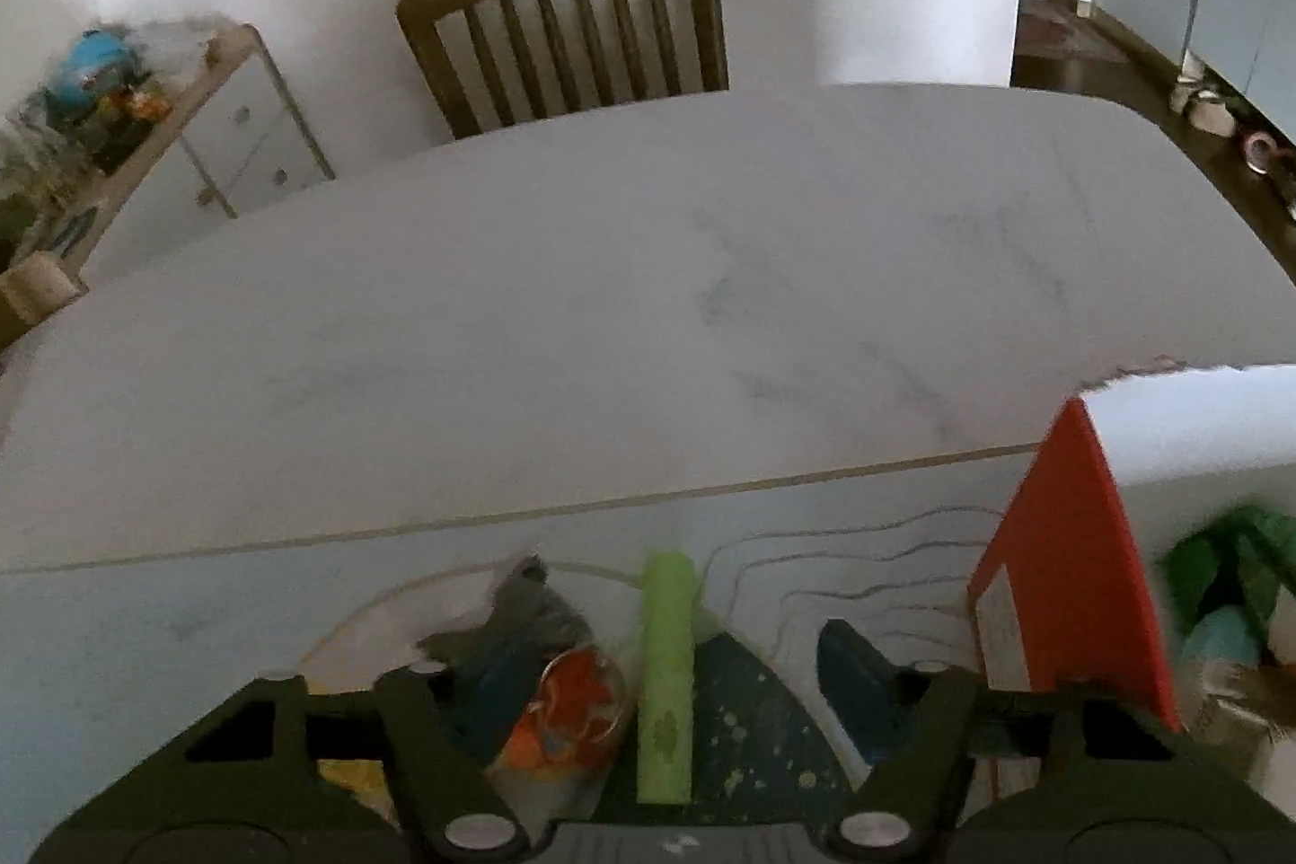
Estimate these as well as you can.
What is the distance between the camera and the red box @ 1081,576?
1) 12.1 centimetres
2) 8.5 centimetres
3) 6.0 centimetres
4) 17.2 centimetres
1
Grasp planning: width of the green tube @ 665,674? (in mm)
17 millimetres
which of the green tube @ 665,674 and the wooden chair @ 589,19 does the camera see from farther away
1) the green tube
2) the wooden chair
2
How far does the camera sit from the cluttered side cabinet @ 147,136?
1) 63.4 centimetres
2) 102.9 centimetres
1
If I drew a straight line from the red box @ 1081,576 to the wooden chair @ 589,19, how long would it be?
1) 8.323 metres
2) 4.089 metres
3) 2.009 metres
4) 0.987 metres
4
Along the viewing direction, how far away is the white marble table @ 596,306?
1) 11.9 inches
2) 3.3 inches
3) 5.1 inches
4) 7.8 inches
1
